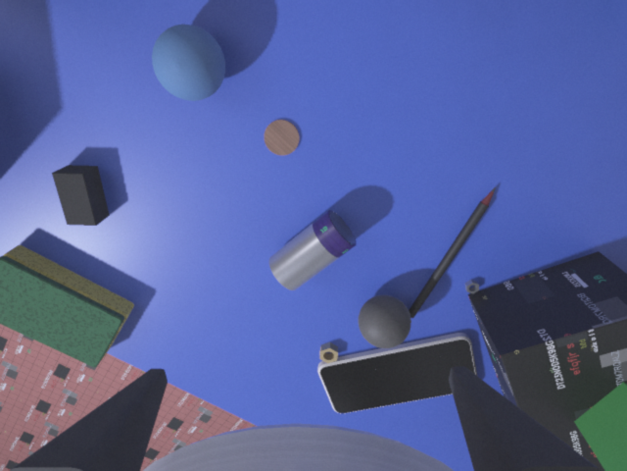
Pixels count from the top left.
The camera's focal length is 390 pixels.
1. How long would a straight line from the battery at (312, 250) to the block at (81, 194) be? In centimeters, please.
17.2
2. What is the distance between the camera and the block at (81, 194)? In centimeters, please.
28.3
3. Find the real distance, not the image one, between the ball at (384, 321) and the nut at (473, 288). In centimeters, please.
8.5
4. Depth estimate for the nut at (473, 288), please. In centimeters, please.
32.5
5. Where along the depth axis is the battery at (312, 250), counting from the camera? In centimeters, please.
28.2
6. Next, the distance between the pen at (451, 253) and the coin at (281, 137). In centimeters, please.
15.7
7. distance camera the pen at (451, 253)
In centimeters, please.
30.6
